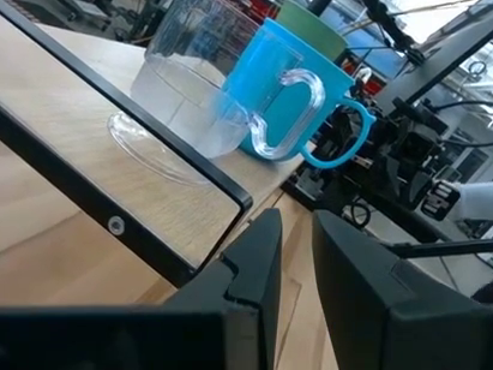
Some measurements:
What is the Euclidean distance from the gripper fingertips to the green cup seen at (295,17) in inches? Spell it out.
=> Thirteen inches
